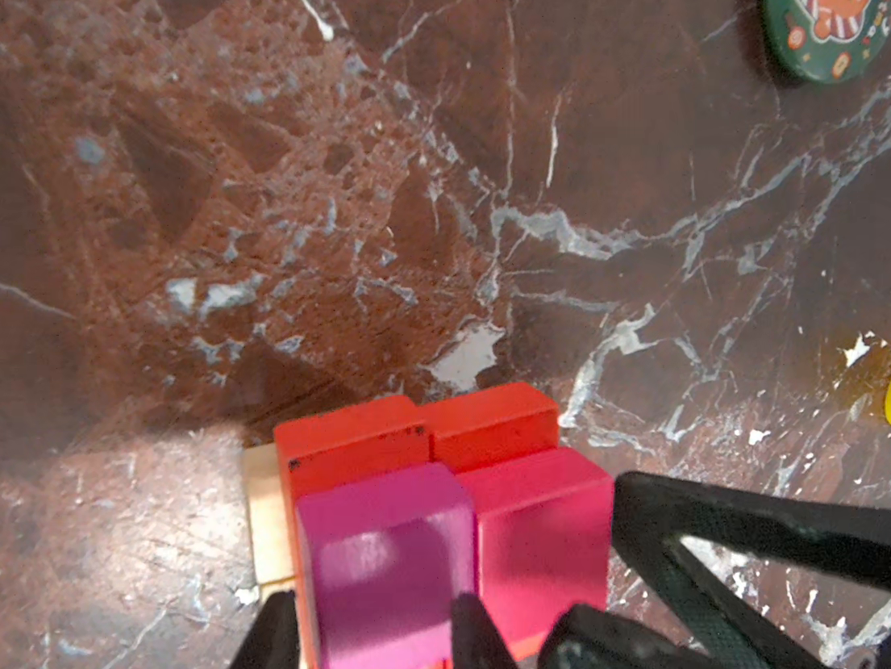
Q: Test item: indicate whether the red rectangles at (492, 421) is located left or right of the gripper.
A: right
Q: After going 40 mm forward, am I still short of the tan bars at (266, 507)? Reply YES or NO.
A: NO
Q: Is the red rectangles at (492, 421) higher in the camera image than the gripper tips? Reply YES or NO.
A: YES
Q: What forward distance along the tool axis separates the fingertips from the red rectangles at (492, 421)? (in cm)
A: about 3.1 cm
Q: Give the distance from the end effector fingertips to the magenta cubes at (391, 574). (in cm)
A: about 1.0 cm
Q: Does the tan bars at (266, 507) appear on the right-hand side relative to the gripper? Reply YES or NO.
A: NO
